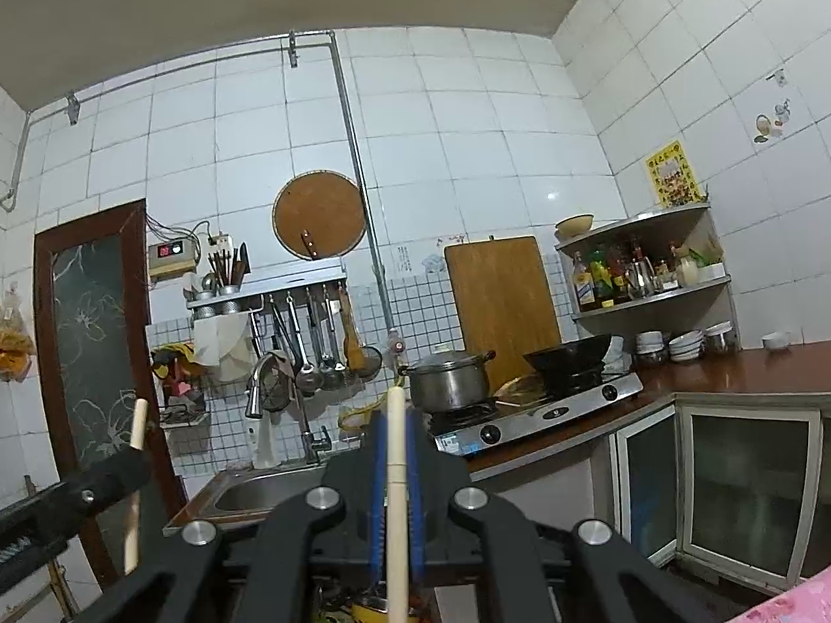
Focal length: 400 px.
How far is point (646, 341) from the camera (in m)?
1.506
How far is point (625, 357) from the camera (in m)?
1.594
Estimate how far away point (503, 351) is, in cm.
154.4
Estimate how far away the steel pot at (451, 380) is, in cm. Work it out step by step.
True span ≈ 17.0 cm
Edge pixels: (445, 352), (453, 409)
Span in the image = √((453 − 445)² + (409 − 352)²) = 58 px
Depth = focal length × true span ÷ span in the image = 400 × 17.0 ÷ 58 = 117.2 cm
